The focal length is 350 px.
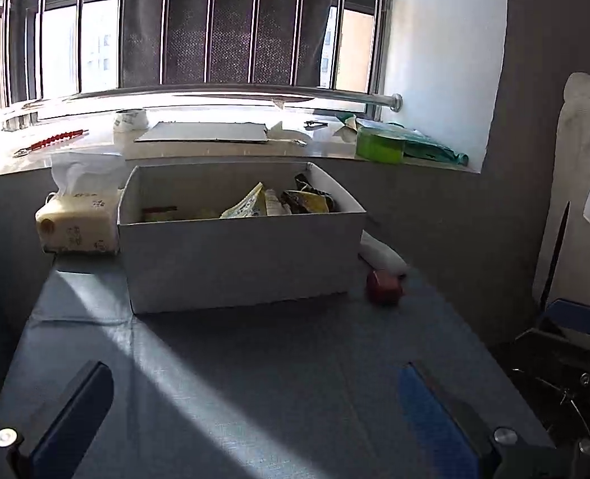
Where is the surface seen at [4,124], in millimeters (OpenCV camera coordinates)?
(-898, -393, 759)

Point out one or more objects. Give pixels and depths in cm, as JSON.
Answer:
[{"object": "white cardboard box", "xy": [241, 262], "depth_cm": 38.2}]

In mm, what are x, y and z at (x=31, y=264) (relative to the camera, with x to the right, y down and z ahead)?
(-516, 41, 536)

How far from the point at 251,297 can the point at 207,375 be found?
0.122 metres

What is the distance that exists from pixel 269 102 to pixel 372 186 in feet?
1.623

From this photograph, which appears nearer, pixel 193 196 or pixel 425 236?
pixel 193 196

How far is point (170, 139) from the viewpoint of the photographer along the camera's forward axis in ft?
2.120

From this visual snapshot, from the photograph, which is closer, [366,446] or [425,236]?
[366,446]

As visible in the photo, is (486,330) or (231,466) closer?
(231,466)

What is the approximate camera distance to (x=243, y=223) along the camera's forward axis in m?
0.360

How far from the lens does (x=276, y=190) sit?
576 millimetres

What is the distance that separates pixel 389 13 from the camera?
3.252 ft

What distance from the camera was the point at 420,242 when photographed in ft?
2.590

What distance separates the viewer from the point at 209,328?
370mm

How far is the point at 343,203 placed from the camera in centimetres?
46.9

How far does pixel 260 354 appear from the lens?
348 mm

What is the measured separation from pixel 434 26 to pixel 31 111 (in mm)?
1198

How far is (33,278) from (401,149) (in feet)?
2.588
